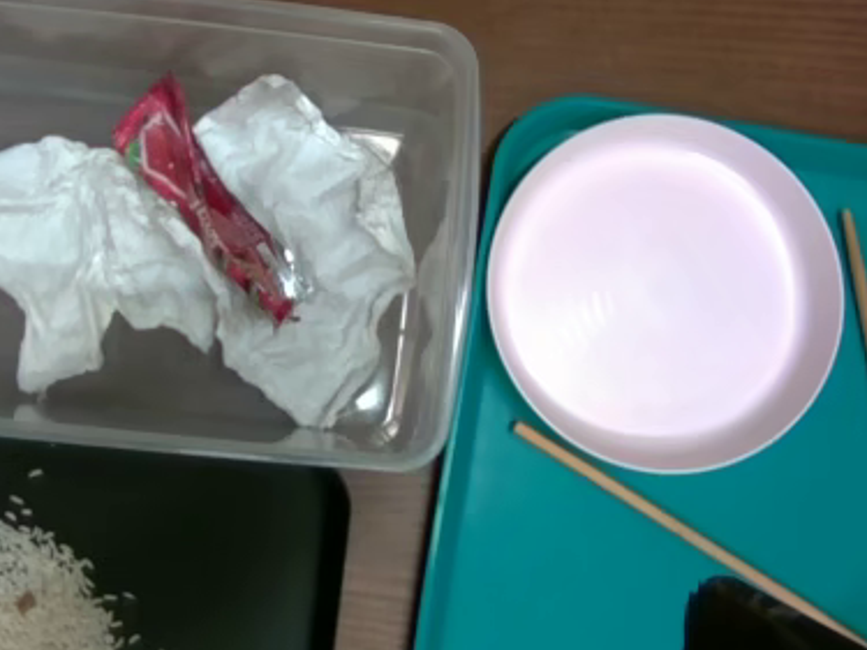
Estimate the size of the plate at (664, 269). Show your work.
Physical size: about 19.0 cm
Edges: (665, 116), (665, 473)
Size in the image = 473 - 116 = 357 px
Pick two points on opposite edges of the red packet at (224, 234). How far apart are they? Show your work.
Physical size: about 12.7 cm
Edges: (138, 103), (282, 321)
Size in the image = sqrt((282 - 138)^2 + (321 - 103)^2) = 261 px
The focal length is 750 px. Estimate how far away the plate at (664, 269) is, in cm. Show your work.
Depth = focal length * physical size / size in the image = 750 * 19.0 / 357 = 39.9 cm
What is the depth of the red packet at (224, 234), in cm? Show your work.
Depth = focal length * physical size / size in the image = 750 * 12.7 / 261 = 36.5 cm
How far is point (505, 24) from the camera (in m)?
0.421
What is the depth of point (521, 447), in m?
0.400
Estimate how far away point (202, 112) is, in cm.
38.5
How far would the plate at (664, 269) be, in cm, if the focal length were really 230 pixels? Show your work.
Depth = focal length * physical size / size in the image = 230 * 19.0 / 357 = 12.2 cm
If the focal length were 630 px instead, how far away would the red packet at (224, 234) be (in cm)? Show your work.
Depth = focal length * physical size / size in the image = 630 * 12.7 / 261 = 30.7 cm
